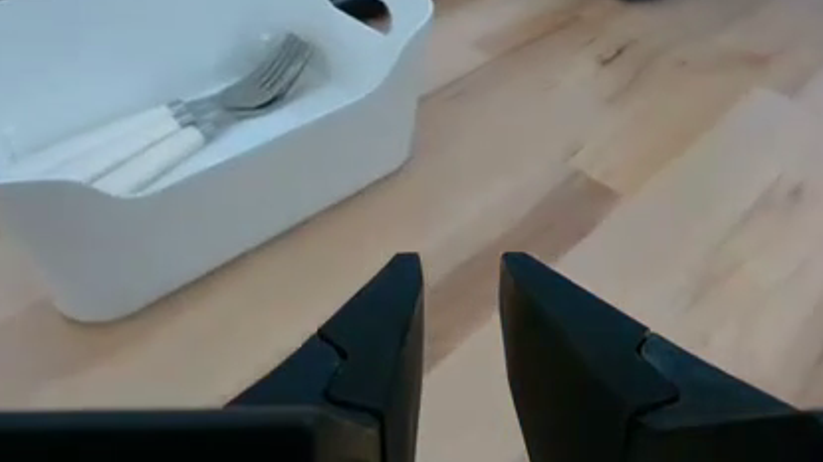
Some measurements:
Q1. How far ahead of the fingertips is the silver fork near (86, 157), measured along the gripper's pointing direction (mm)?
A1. Close to 205 mm.

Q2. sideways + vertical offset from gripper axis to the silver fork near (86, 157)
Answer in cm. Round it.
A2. You'd move 17 cm left and 5 cm down.

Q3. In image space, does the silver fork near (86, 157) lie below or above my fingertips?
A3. In the frame, the silver fork near (86, 157) is above the fingertips.

